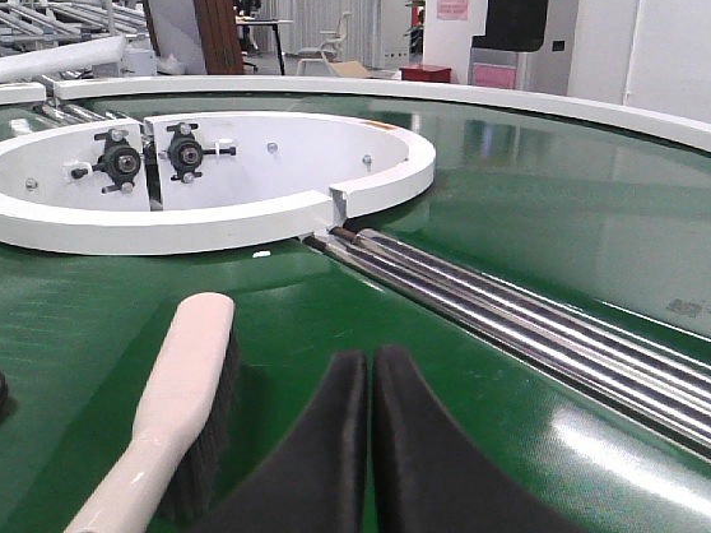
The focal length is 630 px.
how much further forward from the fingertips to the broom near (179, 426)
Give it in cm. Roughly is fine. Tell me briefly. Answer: Approximately 14 centimeters.
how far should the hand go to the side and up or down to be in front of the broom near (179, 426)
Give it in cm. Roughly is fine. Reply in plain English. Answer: 9 centimeters to the left and 12 centimeters down, then it's aligned.
